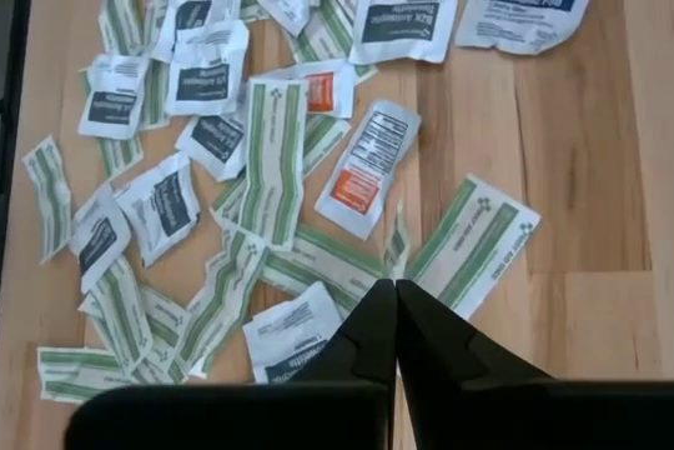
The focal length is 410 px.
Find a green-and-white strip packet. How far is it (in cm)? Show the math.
Position in the image: (487, 224)
Opposite edges: (440, 226), (505, 268)
Span in pixels = sqrt((505 - 440)^2 + (268 - 226)^2) = 77 px
Physical span: about 3.3 cm
Depth = focal length * physical span / span in pixels = 410 * 3.3 / 77 = 17.6 cm
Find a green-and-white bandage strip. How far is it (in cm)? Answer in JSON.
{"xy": [80, 373], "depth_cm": 25.2}
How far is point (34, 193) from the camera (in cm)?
29.5
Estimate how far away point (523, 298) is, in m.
0.17
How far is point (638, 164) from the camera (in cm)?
15.6
